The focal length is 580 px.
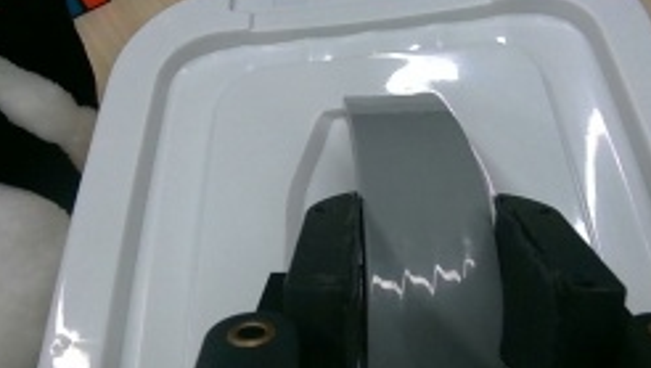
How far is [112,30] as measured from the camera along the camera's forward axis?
1.326 ft

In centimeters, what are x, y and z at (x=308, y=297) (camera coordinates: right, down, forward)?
(-0.2, 1.5, 7.6)

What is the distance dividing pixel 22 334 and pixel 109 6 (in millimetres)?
269

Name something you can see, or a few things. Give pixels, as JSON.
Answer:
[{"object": "box lid", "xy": [612, 112]}]

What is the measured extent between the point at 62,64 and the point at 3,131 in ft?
0.149

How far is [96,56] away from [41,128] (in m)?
0.140

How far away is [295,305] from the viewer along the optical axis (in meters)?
0.077

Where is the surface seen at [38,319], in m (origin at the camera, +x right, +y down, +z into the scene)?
(-0.108, 0.051, 0.225)

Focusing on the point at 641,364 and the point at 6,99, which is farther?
the point at 6,99

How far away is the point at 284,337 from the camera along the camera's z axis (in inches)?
2.78

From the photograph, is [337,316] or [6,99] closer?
[337,316]

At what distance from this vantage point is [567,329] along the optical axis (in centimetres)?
7.2

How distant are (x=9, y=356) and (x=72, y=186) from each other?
0.275ft

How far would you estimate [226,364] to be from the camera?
6.6 centimetres

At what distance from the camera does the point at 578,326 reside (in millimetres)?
71

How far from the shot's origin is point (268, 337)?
0.071 m

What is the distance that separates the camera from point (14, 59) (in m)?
0.269
